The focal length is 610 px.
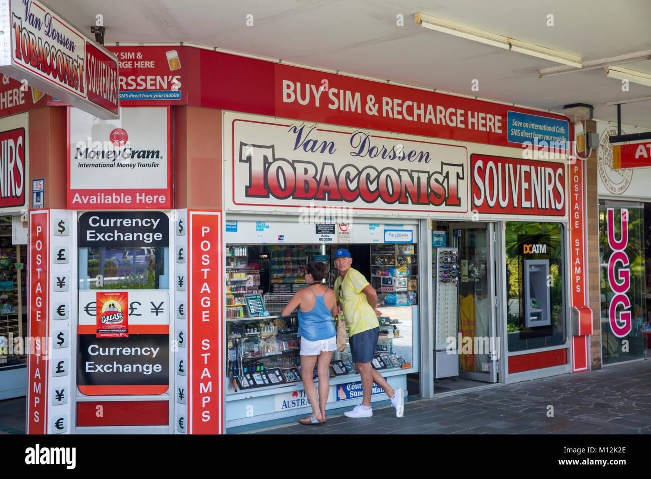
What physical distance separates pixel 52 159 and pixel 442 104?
14.3 ft

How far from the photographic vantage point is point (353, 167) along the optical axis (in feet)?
21.6

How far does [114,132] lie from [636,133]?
7.84 metres

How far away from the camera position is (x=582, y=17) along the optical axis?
207 inches

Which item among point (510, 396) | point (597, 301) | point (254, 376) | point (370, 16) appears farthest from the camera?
point (597, 301)

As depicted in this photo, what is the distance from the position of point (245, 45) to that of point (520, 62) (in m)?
2.85

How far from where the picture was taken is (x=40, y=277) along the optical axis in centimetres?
544

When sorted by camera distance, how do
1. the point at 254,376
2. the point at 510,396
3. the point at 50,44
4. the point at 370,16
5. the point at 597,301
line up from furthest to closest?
the point at 597,301
the point at 510,396
the point at 254,376
the point at 370,16
the point at 50,44

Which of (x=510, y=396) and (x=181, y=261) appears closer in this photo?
(x=181, y=261)

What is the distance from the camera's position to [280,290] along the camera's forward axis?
6562 millimetres

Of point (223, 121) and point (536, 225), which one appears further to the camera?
point (536, 225)

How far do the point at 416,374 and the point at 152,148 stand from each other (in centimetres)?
400

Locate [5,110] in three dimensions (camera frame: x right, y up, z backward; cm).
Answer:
(-311, 125, -593)

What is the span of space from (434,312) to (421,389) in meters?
1.29

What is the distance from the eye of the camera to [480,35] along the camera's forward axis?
219 inches

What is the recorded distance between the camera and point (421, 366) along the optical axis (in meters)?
7.14

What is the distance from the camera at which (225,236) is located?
5.71 meters

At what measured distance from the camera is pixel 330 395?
655 cm

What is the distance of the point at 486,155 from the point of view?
7.80 m

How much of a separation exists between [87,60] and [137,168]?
3.94 ft

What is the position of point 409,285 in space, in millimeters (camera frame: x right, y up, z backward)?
(1006, -552, -7277)

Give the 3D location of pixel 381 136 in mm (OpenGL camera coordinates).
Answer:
(623, 1154, -6812)

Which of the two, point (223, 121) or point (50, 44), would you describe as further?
point (223, 121)
